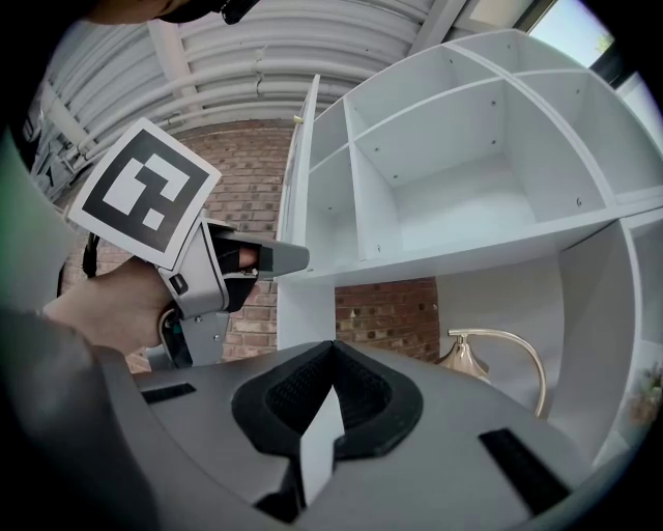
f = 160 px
In this image, the depth of the surface at column 369, row 365 is roughly 7.1 centimeters.
Measured point to point, the surface at column 369, row 365 and the surface at column 423, row 350 are 91.8 centimeters apart.
As for the surface at column 408, row 168 and the surface at column 257, row 194, the farther away is the surface at column 257, row 194.
Looking at the surface at column 347, row 311 and the surface at column 375, row 196, the one further back is the surface at column 347, row 311.
From the viewpoint of this photo, the surface at column 283, row 174 is 82.3 centimeters away.
The distance separating the surface at column 408, row 168 and the surface at column 283, row 174 is roughly 71.0 centimeters.
The surface at column 423, row 350 appears at a camera distance of 73.3 centimeters.
